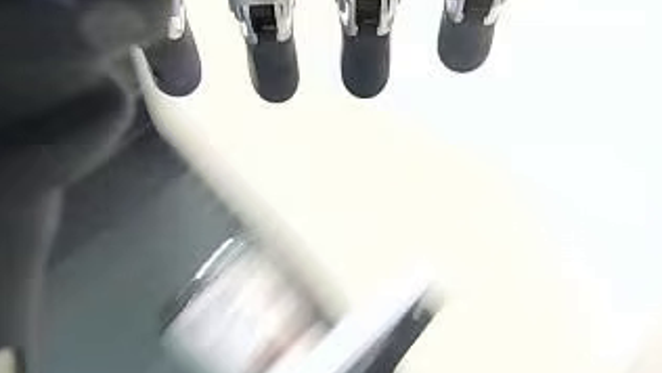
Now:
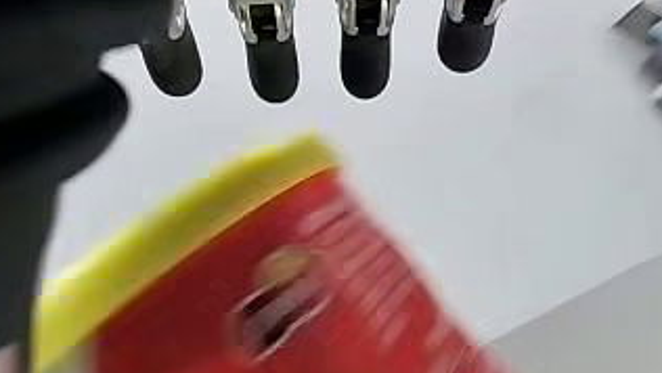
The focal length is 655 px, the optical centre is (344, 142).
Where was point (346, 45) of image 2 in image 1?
on the gripper
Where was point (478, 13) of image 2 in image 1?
on the gripper
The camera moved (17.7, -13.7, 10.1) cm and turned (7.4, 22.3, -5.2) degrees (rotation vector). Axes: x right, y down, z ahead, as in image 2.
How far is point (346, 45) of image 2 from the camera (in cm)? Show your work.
Match in image 1: it moves with the camera, so can't triangulate
Depth by eye ≈ 15.2 cm
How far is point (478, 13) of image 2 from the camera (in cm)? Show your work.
Match in image 1: it moves with the camera, so can't triangulate
Depth by eye ≈ 13.2 cm
